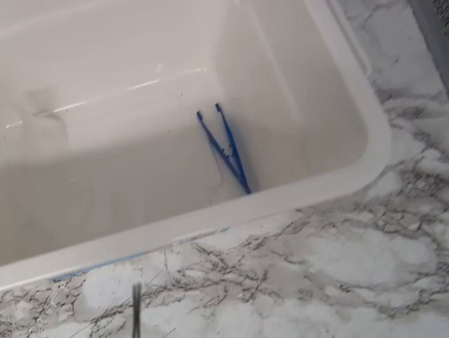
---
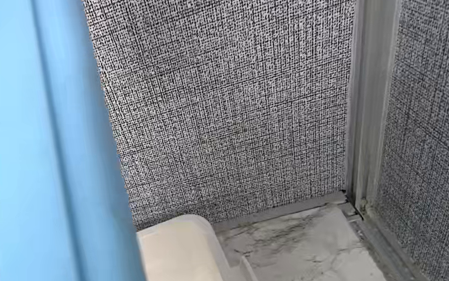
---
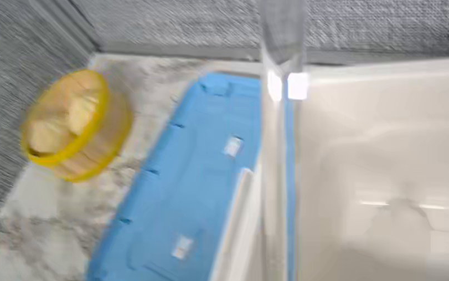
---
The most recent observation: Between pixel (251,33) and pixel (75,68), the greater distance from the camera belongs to pixel (75,68).
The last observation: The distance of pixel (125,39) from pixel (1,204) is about 38.3cm.
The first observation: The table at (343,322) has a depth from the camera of 35.8cm.
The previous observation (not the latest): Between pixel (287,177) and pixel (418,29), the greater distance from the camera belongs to pixel (287,177).
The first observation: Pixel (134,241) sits 18.4cm from the camera.
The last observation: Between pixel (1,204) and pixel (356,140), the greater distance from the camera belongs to pixel (1,204).
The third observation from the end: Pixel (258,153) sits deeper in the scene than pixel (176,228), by 17.7cm.
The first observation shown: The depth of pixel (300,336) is 34.6cm.
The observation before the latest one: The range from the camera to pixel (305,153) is 63.4cm.
